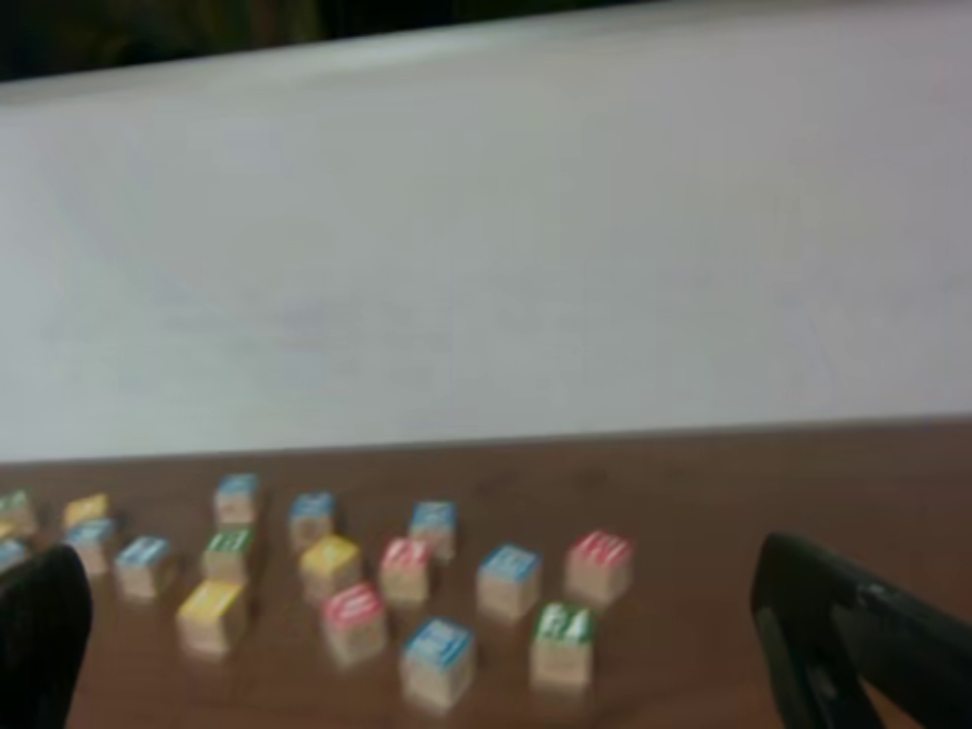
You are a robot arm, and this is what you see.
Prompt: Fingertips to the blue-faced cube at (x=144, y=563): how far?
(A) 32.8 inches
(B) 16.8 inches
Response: B

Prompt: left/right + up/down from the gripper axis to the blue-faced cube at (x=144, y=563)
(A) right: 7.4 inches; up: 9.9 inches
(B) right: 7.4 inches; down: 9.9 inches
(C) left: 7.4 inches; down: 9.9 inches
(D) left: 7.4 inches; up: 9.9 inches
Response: C

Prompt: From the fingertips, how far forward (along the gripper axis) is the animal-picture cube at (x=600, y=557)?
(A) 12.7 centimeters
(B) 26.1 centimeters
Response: B

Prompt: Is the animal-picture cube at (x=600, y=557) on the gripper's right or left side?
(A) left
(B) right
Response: B

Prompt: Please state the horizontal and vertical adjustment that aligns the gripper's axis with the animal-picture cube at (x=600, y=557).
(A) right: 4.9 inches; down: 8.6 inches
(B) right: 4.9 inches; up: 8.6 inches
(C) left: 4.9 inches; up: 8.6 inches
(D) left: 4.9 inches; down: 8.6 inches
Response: A

